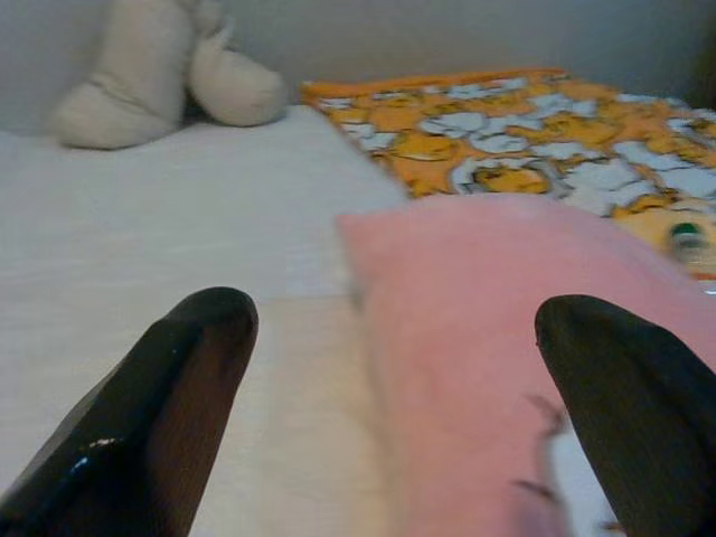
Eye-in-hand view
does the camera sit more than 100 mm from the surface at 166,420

No.

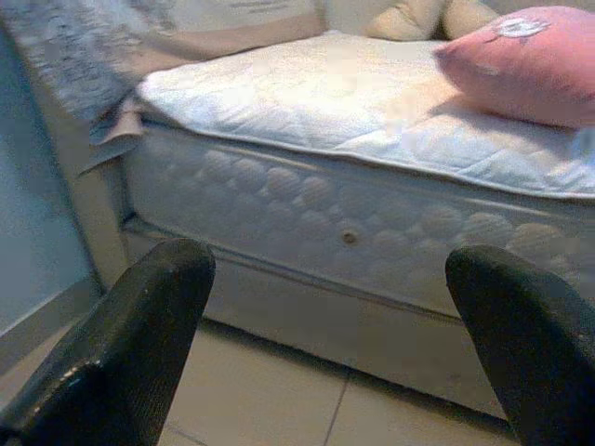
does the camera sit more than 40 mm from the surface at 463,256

Yes.

